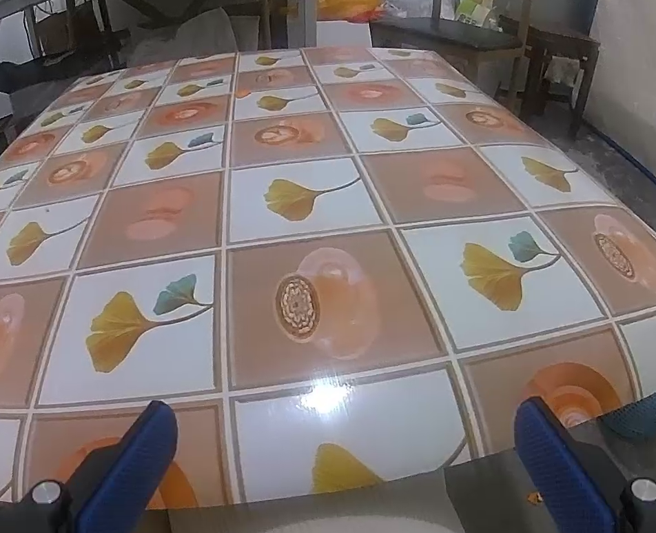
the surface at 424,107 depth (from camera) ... 396 mm
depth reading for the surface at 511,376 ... 170 mm
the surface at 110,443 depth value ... 146 mm
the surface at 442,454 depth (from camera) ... 150 mm
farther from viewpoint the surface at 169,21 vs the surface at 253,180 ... the surface at 169,21
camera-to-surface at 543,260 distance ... 221 mm
